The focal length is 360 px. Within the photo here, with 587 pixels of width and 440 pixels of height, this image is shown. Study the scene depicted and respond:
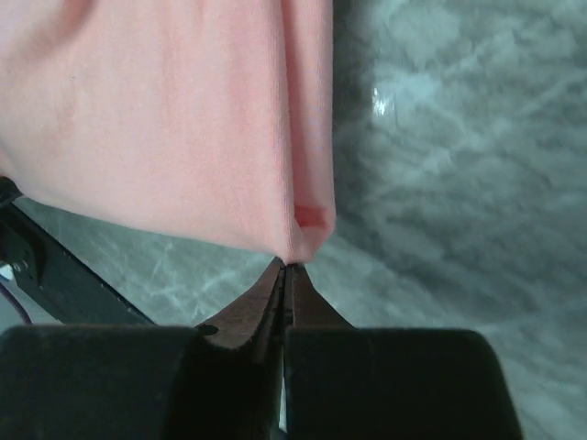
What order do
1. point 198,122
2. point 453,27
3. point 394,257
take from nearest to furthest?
point 453,27 < point 198,122 < point 394,257

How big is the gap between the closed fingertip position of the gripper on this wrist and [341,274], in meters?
0.041

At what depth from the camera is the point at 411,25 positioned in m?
0.118

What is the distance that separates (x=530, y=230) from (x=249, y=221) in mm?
103

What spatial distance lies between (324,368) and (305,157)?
0.103m

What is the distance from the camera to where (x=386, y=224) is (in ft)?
0.510

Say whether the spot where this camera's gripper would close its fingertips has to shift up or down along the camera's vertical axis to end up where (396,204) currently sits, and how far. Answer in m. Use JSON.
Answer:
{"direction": "up", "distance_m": 0.024}

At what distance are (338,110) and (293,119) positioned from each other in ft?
0.083

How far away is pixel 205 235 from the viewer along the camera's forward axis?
0.159 m

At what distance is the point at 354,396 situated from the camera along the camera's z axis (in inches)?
1.18

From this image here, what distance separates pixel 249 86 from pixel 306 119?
23 mm

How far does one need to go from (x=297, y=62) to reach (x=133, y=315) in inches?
10.80

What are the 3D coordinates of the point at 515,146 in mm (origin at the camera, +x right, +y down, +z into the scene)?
(71, -24, 119)

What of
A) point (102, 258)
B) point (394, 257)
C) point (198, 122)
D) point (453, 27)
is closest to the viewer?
point (453, 27)

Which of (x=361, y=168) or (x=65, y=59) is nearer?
(x=361, y=168)

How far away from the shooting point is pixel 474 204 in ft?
0.440

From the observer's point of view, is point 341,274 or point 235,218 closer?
point 235,218

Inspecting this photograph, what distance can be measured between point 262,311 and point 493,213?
0.313ft

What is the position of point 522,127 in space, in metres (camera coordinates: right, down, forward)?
(0.072, -0.029, 0.116)

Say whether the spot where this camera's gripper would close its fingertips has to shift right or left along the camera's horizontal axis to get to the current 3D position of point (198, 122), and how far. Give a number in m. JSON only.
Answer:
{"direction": "left", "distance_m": 0.035}

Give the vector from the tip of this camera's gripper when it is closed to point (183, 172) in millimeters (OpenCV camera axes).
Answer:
(-43, -37, 1)

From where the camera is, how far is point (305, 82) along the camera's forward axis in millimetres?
121

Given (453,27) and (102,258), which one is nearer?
(453,27)

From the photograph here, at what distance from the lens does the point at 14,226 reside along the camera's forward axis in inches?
13.06

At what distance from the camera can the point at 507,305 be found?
5.74 inches

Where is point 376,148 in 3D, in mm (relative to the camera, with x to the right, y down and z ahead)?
(30, -27, 142)

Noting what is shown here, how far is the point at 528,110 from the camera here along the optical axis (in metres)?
0.113
